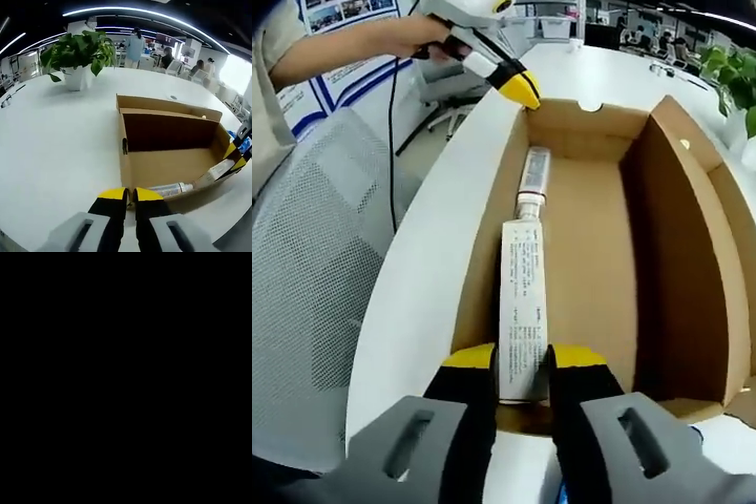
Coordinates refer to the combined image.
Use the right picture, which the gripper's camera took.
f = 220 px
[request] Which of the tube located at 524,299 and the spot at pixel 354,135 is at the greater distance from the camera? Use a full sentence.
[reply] As for the tube located at 524,299 and the spot at pixel 354,135, the farther away is the spot at pixel 354,135.
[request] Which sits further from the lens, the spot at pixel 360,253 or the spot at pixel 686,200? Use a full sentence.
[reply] Looking at the spot at pixel 686,200 and the spot at pixel 360,253, the one further back is the spot at pixel 360,253.
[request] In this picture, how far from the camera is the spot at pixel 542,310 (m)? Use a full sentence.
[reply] From where the picture was taken, the spot at pixel 542,310 is about 0.121 meters away.
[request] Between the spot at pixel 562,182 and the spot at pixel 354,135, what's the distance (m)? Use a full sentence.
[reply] The spot at pixel 354,135 lies at a distance from the spot at pixel 562,182 of about 0.263 meters.
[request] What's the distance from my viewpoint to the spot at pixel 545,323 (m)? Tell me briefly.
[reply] The spot at pixel 545,323 sits 0.118 meters from the camera.
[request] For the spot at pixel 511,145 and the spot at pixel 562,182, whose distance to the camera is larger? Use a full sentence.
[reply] Out of the spot at pixel 511,145 and the spot at pixel 562,182, the one further from the camera is the spot at pixel 562,182.
